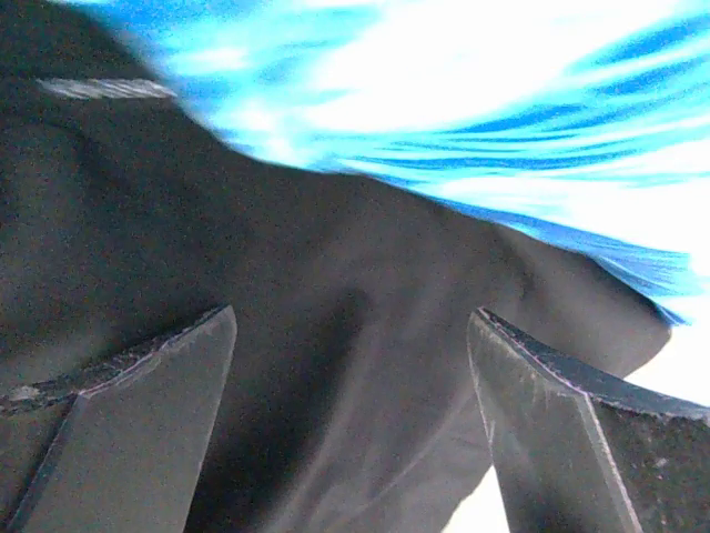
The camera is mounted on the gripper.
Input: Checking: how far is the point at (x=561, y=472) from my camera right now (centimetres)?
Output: 8 centimetres.
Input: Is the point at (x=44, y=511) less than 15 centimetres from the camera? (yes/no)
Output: Yes.
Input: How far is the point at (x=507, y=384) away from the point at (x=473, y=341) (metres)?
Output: 0.04 metres.
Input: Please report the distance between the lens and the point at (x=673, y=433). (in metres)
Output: 0.05 metres.
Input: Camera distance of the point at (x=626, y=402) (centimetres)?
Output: 7 centimetres.
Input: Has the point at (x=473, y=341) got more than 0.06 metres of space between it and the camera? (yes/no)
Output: Yes.
